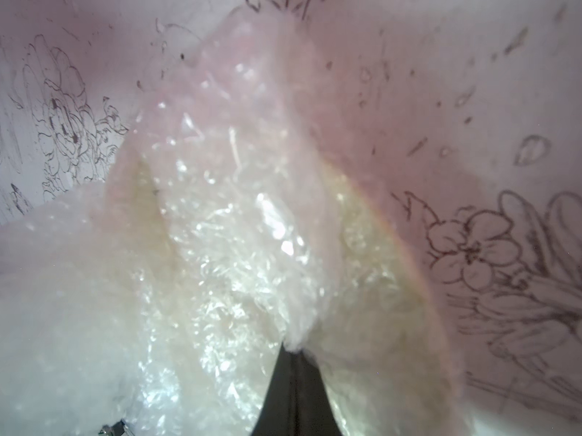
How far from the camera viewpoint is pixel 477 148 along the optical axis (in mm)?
61

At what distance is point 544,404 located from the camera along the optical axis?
0.225 ft

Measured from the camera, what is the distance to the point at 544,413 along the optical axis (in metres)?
0.069

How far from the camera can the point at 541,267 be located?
61 millimetres

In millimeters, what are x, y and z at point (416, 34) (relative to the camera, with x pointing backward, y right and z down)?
(-61, 32, -43)

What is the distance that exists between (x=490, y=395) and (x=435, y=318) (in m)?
0.027

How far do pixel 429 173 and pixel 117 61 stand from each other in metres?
0.155

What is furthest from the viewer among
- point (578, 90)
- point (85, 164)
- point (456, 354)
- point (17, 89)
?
point (17, 89)

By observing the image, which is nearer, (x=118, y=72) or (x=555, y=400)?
(x=555, y=400)

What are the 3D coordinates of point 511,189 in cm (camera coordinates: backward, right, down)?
(-5.9, 5.5, -0.7)

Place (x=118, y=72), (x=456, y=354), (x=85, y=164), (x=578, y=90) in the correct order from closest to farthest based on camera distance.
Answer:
(x=578, y=90), (x=456, y=354), (x=118, y=72), (x=85, y=164)

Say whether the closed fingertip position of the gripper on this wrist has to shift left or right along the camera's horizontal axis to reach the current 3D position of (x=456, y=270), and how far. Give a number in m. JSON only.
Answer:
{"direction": "right", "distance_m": 0.046}

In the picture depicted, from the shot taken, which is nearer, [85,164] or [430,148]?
[430,148]

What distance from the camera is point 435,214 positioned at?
0.228 feet

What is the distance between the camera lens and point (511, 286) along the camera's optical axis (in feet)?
0.213

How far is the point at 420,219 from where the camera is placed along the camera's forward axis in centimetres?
7.2

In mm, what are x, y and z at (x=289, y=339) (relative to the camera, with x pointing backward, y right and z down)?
(-91, 0, 42)

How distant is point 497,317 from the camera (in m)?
0.069

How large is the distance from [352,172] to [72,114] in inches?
7.78

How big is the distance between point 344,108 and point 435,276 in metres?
0.055

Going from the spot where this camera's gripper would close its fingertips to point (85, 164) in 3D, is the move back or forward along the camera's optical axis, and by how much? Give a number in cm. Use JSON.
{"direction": "forward", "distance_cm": 8.1}

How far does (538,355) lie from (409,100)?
74mm

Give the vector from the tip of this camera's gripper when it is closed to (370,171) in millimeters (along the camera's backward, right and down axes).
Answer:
(20, 22, -63)

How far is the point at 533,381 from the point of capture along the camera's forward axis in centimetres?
6.9

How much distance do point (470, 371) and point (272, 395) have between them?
0.204ft

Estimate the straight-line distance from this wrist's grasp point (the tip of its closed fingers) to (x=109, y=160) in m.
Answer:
0.157
